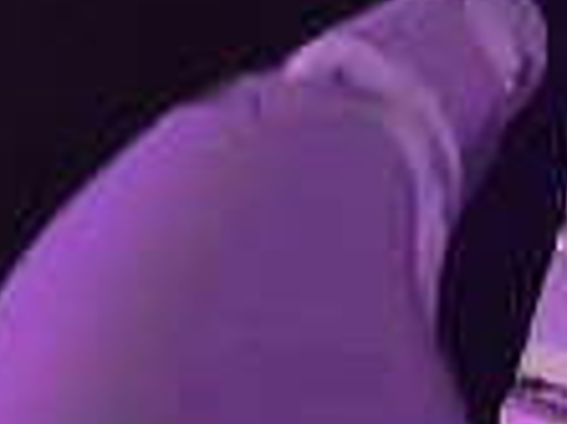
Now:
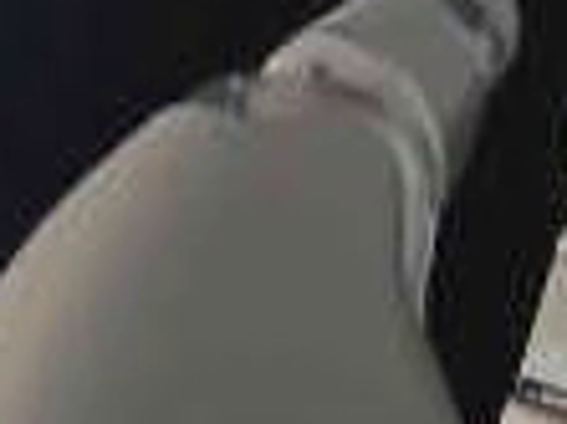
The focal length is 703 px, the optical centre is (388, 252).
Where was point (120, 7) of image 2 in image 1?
[31, 26]
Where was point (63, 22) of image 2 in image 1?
out of view
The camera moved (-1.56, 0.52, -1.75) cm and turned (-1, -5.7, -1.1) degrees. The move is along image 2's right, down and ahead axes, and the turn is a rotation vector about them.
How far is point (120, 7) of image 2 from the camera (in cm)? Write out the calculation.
In image 1: (31, 26)
Lens distortion: too large to triangulate
Depth by eye: about 93.2 cm
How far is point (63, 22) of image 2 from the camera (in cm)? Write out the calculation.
In image 1: out of view, so can't triangulate
Depth by eye: about 96.0 cm
